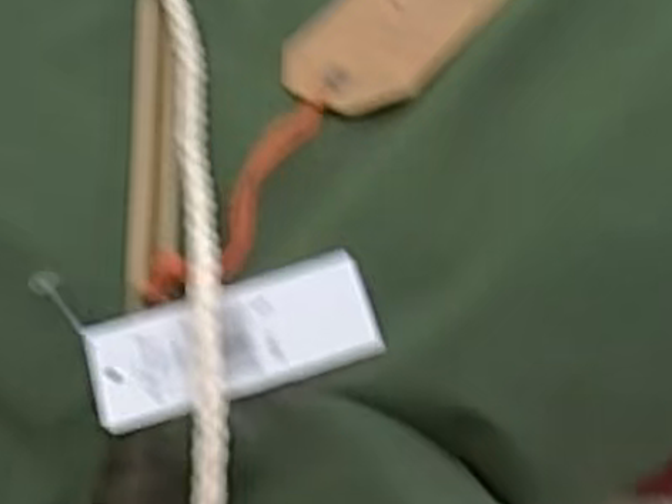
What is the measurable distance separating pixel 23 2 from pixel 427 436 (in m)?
0.229

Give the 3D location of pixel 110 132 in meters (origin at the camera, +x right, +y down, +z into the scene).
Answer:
(-0.078, -0.042, 0.384)

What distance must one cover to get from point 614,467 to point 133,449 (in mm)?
148

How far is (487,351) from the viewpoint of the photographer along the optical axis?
323 mm

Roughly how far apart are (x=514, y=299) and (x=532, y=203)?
3.2cm

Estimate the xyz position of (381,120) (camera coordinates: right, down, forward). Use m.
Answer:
(0.016, -0.045, 0.375)

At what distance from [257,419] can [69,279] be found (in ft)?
0.257

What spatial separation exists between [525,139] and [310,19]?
0.367 feet

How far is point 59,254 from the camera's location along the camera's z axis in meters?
0.358

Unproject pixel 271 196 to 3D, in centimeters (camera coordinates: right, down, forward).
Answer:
(-2.1, -1.8, 35.9)

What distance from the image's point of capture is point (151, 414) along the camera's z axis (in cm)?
32.2

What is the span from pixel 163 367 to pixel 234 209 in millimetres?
59

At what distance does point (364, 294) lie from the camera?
33.3cm

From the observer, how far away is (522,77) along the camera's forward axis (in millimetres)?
366

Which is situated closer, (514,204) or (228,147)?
(514,204)

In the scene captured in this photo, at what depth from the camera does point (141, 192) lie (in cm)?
37.0

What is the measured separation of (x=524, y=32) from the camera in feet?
1.248

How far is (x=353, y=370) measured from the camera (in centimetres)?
32.7

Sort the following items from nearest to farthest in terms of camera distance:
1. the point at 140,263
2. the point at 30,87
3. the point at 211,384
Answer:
the point at 211,384 → the point at 140,263 → the point at 30,87

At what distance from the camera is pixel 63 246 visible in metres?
0.360

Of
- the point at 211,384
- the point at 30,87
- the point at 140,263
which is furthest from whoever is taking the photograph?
the point at 30,87

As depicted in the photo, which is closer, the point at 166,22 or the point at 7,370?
the point at 7,370
